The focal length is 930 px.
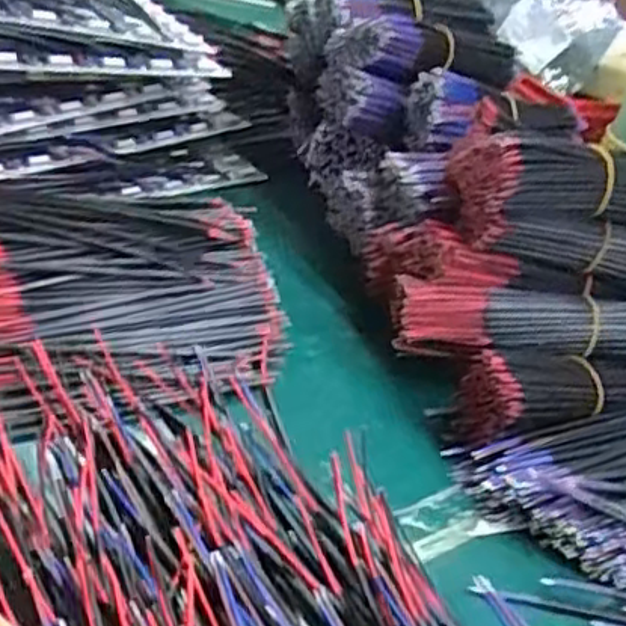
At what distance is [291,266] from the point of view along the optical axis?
0.584 metres

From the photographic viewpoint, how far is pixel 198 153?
70.0cm

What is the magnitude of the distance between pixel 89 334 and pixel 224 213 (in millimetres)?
126

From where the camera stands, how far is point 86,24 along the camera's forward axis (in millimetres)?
581

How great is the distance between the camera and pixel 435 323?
524 millimetres

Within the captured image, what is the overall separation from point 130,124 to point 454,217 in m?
0.236

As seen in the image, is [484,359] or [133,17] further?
[133,17]

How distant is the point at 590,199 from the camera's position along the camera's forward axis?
52.3 cm

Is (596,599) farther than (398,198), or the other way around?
(398,198)

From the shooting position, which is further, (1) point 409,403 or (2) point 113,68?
(2) point 113,68

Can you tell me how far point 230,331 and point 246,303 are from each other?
2.6cm

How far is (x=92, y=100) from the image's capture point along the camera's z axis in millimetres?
599

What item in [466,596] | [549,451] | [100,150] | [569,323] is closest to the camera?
[466,596]

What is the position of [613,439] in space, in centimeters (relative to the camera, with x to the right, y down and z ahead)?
(16.6, 7.0, 51.5)

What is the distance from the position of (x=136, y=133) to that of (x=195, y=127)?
0.055 meters

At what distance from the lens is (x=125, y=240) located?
0.524 metres

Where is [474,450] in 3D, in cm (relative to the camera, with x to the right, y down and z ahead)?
(8.5, 7.2, 48.8)

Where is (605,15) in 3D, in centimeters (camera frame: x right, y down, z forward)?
(27.5, -27.9, 88.7)

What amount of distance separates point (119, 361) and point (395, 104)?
255mm

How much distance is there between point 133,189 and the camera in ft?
2.065

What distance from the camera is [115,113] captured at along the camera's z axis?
2.052 feet

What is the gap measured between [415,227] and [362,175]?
0.250 feet

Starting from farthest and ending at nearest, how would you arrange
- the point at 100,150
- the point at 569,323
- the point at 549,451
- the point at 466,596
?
the point at 100,150
the point at 569,323
the point at 549,451
the point at 466,596
